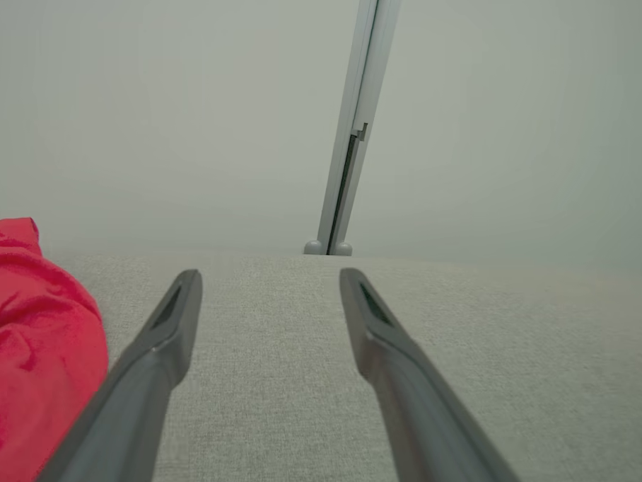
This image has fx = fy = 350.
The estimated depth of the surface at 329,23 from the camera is 61 cm.
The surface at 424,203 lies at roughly 80 cm from the camera.
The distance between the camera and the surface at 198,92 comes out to 60 cm.
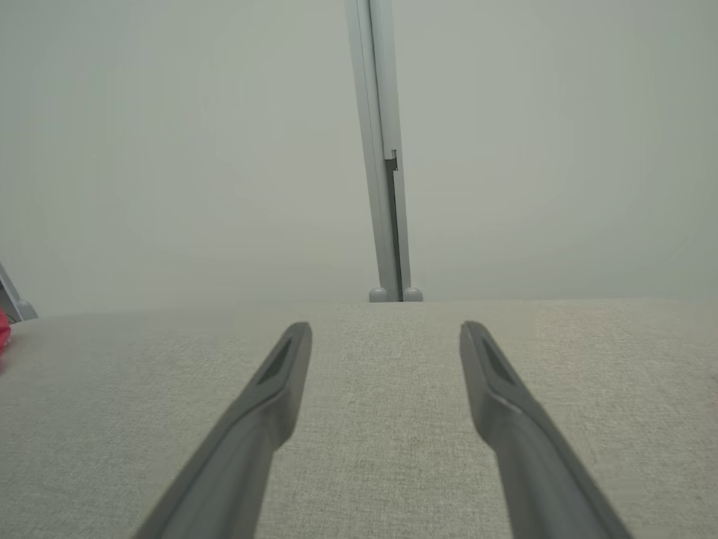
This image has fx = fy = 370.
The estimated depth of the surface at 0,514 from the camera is 21 cm.
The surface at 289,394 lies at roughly 8 cm from the camera.
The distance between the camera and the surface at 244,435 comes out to 7 cm.
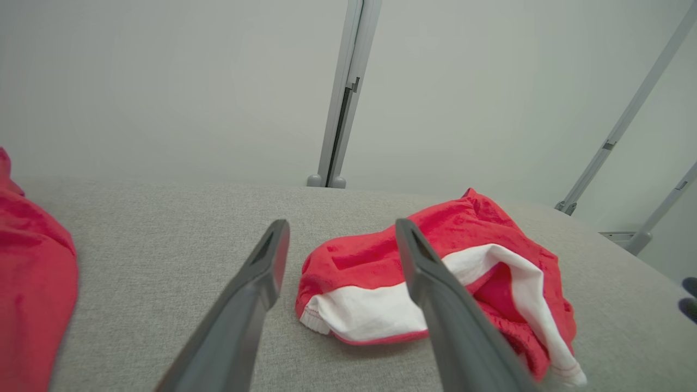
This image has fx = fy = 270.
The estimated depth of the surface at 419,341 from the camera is 20 cm.
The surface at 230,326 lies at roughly 6 cm from the camera.
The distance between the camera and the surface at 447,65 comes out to 66 cm.
